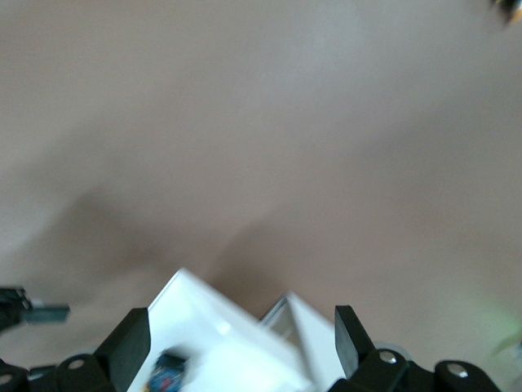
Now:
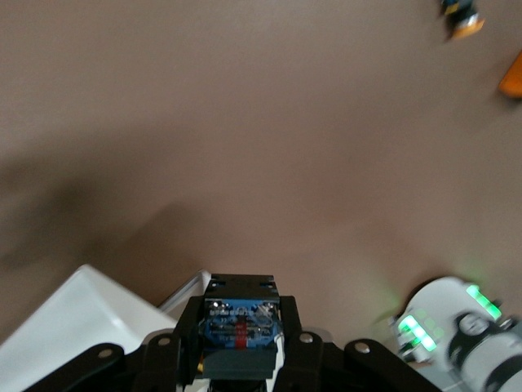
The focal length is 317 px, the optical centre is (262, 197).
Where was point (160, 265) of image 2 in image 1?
[244, 290]
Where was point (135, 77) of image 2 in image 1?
[212, 109]
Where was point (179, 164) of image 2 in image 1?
[255, 183]
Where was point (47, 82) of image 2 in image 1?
[142, 124]
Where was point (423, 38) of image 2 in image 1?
[478, 29]
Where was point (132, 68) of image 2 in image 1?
[209, 101]
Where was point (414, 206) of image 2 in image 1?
[510, 203]
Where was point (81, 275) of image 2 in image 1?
[179, 279]
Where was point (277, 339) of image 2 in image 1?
moved
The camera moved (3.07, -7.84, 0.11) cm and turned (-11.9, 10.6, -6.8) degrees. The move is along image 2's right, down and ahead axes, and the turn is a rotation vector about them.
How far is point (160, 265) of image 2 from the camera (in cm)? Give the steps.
Match in image 1: (244, 290)
Lens distortion: small
With the camera's turn undone = (244, 290) rotated by (11.9, -10.6, 6.8) degrees = (179, 217)
Parallax in y = 217 - 265 = -48 px
Pixels from centre = 217 - 197 = 20 px
Depth = (focal length * move down - pixels from centre * move ahead) / parallax = (317 * (-7.84) - 20 * 0.11) / (-48) = (-2485.28 - 2.2) / (-48) = -2487.48 / (-48) = 51.8 cm
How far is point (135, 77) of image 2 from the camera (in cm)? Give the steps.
Match in image 1: (212, 109)
Lens distortion: small
With the camera's turn undone = (212, 109) rotated by (11.9, -10.6, 6.8) degrees = (159, 16)
Parallax in y = 16 - 77 = -61 px
Pixels from centre = 16 - 197 = -181 px
Depth = (focal length * move down - pixels from centre * move ahead) / parallax = (317 * (-7.84) - (-181) * 0.11) / (-61) = (-2485.28 - (-19.91)) / (-61) = -2465.37 / (-61) = 40.4 cm
